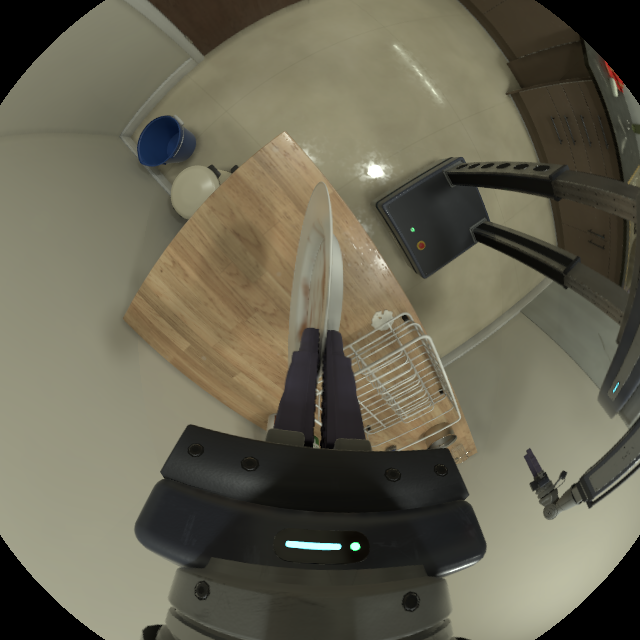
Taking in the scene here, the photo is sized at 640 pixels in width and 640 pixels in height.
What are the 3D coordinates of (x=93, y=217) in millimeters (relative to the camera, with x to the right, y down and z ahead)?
(-803, -363, 482)

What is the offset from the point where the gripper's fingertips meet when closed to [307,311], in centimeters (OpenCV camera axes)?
(-1.8, -2.6, 15.0)

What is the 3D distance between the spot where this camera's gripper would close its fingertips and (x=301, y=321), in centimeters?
15.9

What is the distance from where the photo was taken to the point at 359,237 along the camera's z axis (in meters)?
0.427

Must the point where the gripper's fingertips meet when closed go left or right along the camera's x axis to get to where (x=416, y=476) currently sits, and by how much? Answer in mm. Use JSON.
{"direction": "right", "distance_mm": 25}

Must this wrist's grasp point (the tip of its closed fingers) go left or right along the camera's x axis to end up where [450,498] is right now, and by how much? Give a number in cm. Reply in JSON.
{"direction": "right", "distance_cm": 3.3}

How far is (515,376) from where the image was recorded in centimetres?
124.6

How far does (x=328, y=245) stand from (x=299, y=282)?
0.625 feet

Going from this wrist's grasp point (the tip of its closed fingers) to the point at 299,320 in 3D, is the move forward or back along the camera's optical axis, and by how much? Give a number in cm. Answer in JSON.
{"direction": "forward", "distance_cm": 15.9}

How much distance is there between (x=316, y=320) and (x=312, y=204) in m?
0.130

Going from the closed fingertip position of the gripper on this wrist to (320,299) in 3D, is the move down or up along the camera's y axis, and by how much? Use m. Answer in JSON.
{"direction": "up", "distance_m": 0.035}

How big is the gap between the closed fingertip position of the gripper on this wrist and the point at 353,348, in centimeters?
41.0

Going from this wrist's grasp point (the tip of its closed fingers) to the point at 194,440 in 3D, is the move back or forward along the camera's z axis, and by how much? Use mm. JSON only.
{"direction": "back", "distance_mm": 117}

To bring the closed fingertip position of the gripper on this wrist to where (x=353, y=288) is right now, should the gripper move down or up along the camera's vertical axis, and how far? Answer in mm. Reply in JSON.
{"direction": "up", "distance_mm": 80}

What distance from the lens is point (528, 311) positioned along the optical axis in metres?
1.446

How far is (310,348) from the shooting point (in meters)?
0.133

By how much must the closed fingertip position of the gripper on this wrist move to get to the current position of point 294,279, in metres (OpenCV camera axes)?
(-0.040, -0.077, 0.186)

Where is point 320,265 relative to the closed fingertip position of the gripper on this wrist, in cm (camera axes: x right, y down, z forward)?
(0.0, -7.4, 8.5)

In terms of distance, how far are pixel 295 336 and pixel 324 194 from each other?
20.4 cm

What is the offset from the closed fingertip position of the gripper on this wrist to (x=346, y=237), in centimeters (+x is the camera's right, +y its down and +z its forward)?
(5.0, -17.3, 25.8)
